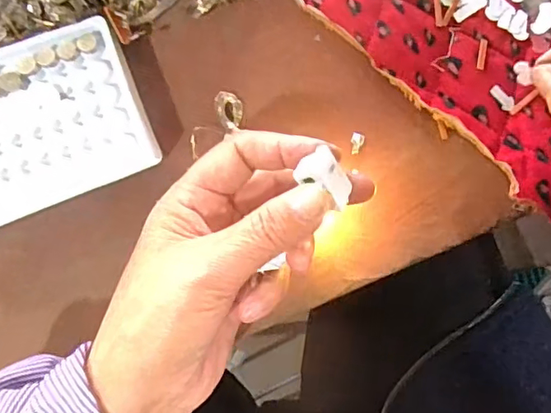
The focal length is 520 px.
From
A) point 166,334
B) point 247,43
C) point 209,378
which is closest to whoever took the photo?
point 166,334

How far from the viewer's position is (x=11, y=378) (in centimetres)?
25.8

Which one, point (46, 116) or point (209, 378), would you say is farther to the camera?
point (46, 116)

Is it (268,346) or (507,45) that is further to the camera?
(268,346)

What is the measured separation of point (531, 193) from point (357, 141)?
4.25 inches

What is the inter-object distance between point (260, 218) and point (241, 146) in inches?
1.64

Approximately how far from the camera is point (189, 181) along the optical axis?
25.0 cm

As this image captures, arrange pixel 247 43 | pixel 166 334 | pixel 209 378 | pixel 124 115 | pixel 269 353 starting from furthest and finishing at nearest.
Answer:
pixel 269 353 → pixel 247 43 → pixel 124 115 → pixel 209 378 → pixel 166 334

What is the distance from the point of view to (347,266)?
0.31 m

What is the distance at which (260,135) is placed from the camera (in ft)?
0.83

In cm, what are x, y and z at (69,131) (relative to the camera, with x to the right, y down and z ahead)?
(-11.5, -4.3, 30.5)

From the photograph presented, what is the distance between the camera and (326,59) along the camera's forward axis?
331 millimetres

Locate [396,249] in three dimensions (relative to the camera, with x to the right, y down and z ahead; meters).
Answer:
(0.073, 0.025, 0.307)

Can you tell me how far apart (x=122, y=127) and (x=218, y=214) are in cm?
8.7

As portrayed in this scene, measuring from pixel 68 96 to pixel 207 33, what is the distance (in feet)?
0.31

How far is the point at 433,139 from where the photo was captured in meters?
0.31

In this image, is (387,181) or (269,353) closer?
(387,181)

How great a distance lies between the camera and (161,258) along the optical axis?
23.5cm

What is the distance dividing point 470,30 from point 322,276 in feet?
0.60

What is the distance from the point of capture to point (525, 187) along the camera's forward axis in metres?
0.30

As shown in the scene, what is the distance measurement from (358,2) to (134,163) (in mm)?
171

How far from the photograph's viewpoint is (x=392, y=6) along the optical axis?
32.3 cm

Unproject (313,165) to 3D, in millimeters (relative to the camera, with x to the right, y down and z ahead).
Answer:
(18, -19, 234)
